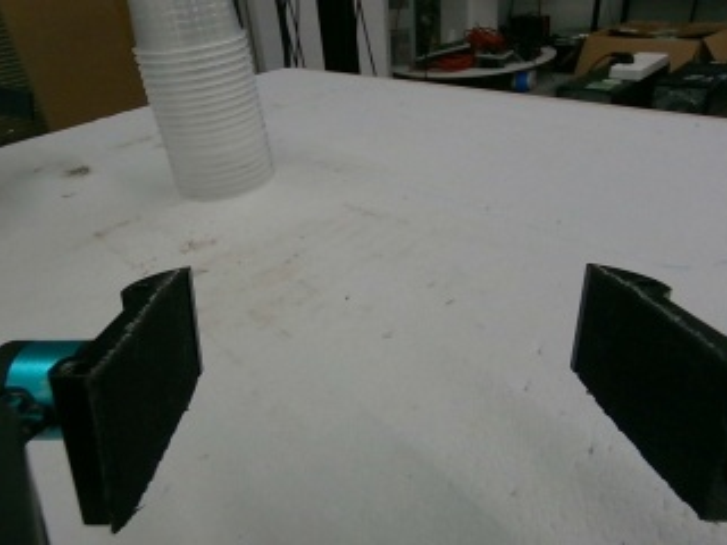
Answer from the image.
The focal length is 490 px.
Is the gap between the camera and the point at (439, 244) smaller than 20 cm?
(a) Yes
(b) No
b
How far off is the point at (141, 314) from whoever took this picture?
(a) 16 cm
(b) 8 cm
b
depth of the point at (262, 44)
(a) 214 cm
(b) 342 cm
a
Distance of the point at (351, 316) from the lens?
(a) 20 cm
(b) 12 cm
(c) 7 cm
a
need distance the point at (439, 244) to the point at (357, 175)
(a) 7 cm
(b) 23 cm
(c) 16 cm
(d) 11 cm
d
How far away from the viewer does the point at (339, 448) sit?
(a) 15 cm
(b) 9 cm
a
